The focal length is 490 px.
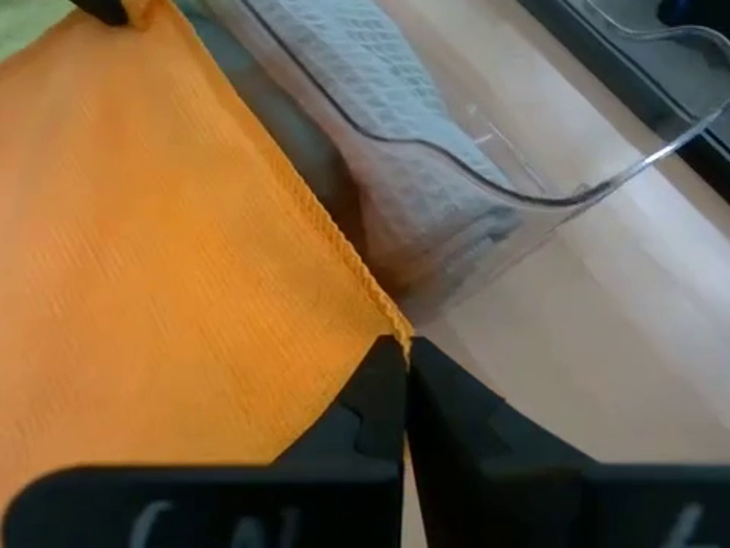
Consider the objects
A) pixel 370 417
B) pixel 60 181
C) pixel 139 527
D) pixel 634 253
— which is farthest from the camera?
pixel 634 253

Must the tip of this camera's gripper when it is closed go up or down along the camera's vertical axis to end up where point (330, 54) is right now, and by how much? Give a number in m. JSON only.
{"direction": "up", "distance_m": 0.102}

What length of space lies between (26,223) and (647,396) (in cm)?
27.4

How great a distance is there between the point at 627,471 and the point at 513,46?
0.387m

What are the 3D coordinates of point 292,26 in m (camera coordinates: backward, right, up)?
(-0.191, -0.028, 0.095)

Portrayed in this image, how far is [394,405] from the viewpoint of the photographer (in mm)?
72

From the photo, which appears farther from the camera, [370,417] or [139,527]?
[370,417]

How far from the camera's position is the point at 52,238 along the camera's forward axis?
0.159 metres

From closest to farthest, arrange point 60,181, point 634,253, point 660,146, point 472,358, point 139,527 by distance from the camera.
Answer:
point 139,527, point 60,181, point 472,358, point 634,253, point 660,146

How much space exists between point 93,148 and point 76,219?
26 mm

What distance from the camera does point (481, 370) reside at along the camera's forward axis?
225 millimetres

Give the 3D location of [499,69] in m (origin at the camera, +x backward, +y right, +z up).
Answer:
(-0.345, 0.094, 0.143)

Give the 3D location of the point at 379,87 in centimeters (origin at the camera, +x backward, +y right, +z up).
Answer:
(-18.4, 0.5, 6.9)

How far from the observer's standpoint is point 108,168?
0.165m

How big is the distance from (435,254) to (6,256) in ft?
0.465

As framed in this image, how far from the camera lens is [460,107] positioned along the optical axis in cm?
31.3

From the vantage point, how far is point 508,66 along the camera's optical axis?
1.147ft

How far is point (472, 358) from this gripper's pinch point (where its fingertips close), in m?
0.126

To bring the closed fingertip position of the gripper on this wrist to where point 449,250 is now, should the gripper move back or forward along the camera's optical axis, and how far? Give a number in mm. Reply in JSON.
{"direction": "forward", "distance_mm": 65}

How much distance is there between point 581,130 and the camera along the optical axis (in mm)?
337

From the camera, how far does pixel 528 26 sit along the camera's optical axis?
384mm

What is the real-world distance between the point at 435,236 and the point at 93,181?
116 millimetres

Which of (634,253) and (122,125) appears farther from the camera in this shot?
(634,253)

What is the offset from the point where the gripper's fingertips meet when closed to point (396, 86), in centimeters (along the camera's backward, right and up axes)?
(-8.2, 0.1, 9.1)

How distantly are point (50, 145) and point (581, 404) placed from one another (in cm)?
24.3

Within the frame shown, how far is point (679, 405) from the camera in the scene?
24.5 centimetres

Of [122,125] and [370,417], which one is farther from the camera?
[122,125]
